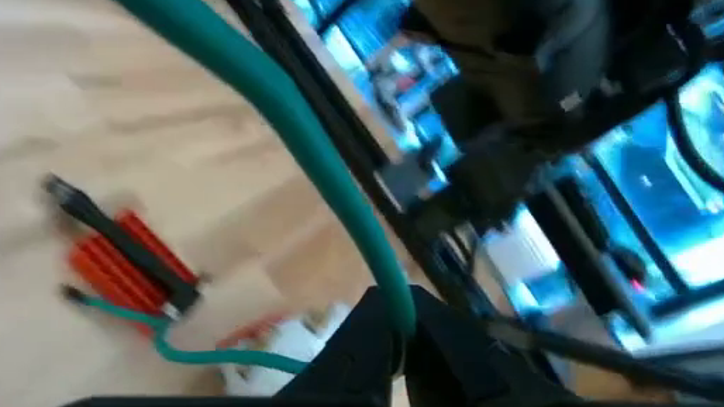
Along the viewing direction, how far away is the red clip @ column 109, row 266?
[A] 5.0 in
[B] 9.5 in
B
How far would I have to move to get from the red clip @ column 109, row 266 to the surface at column 707, row 317 in a straight line?
[A] 245.6 in
[B] 80.6 in
[C] 140.7 in
C
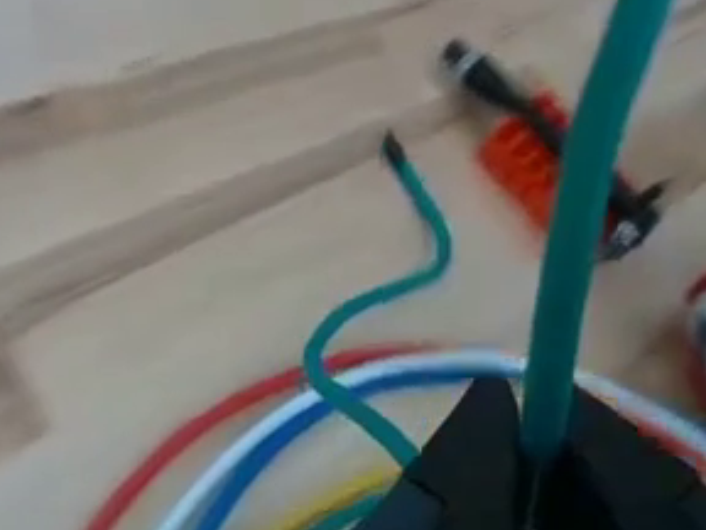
Along the viewing direction, how far away is the surface at column 376, row 349?
[A] 9.6 in
[B] 18.7 in
A
How far would I have to move to get from the surface at column 327, row 371 to the surface at column 376, row 349 in a straight line in inches?
0.7 in
